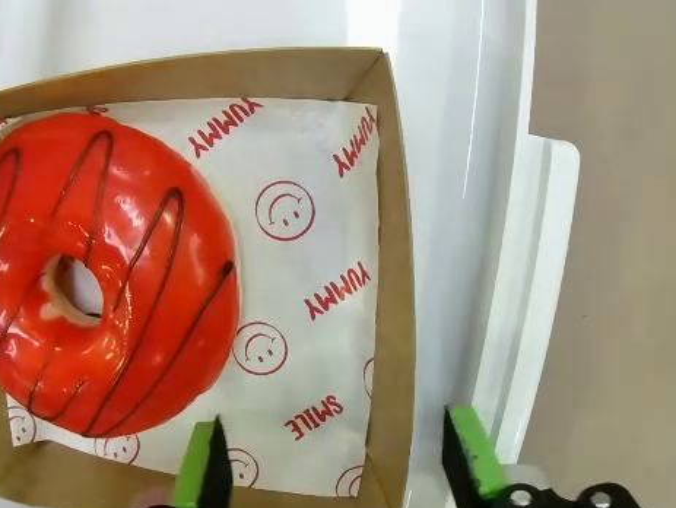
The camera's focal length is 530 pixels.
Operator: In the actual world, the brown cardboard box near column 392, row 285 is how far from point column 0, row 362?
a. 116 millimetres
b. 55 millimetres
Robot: a
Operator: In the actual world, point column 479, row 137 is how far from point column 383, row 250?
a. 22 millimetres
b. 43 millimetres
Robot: b
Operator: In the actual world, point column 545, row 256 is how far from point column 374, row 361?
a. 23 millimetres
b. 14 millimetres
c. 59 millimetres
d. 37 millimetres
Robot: c
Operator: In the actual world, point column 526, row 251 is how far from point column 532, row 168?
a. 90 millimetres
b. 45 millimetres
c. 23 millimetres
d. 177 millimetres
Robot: c
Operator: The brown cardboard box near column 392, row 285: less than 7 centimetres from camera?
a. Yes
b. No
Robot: b
